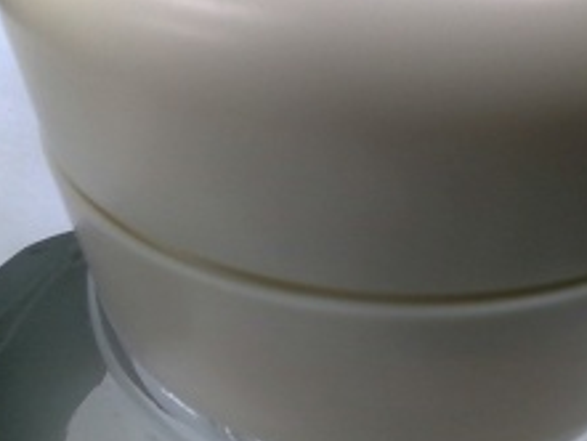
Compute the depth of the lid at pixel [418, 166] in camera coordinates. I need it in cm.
4.2 centimeters
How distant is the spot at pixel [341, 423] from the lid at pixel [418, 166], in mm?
33 millimeters
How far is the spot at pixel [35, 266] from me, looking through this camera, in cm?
7.7 centimeters
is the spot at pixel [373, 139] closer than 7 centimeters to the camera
yep
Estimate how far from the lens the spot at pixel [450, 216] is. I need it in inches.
1.8 inches
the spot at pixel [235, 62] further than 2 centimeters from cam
yep
